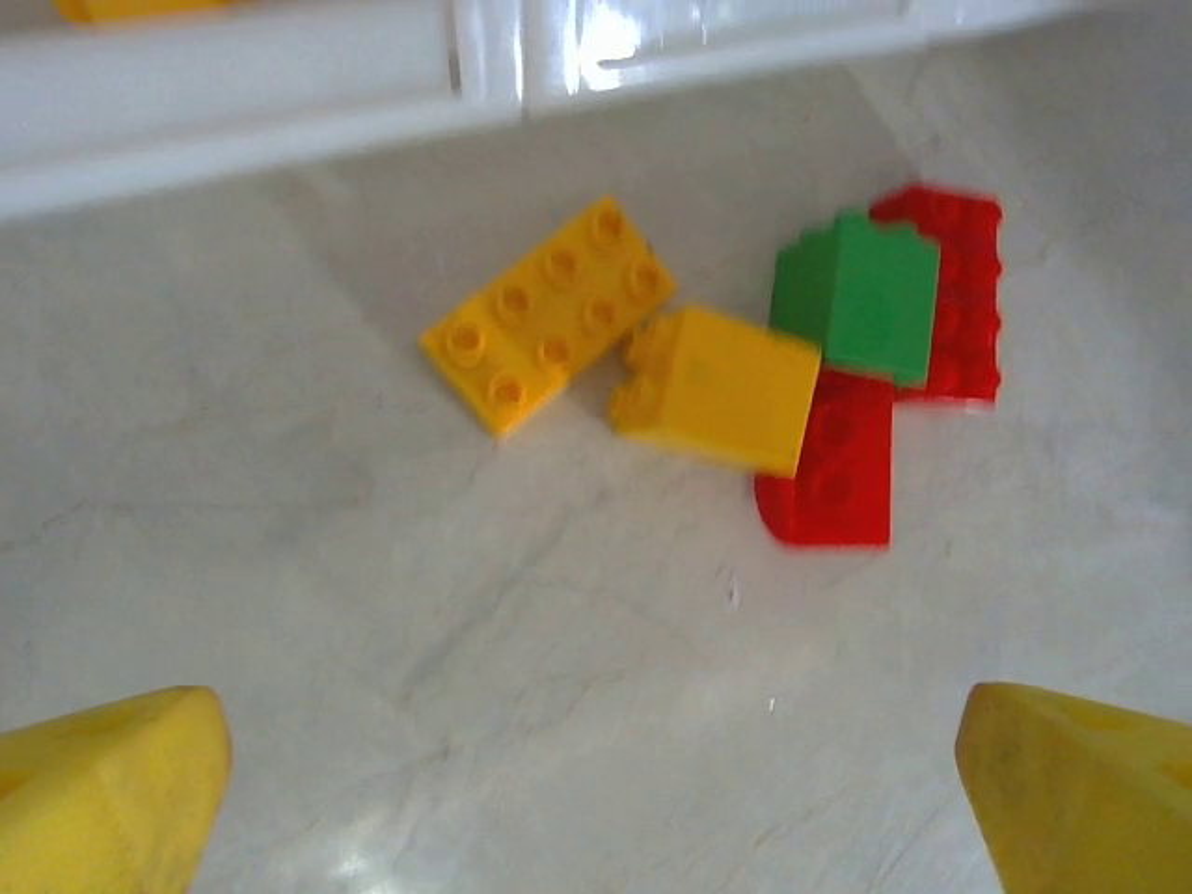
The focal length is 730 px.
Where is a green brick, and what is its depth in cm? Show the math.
Location: (853, 284)
Edges: (775, 285), (934, 306)
Apparent span = √((934 − 775)² + (306 − 285)²) = 160 px
Real span ≈ 4.3 cm
Depth = focal length × real span / apparent span = 730 × 4.3 / 160 = 19.6 cm
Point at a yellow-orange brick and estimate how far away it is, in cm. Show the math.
Location: (524, 336)
Edges: (457, 389), (647, 244)
Apparent span = √((647 − 457)² + (389 − 244)²) = 239 px
Real span ≈ 6.4 cm
Depth = focal length × real span / apparent span = 730 × 6.4 / 239 = 19.5 cm
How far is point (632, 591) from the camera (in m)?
0.201
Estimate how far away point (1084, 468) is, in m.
0.249
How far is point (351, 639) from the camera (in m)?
0.180
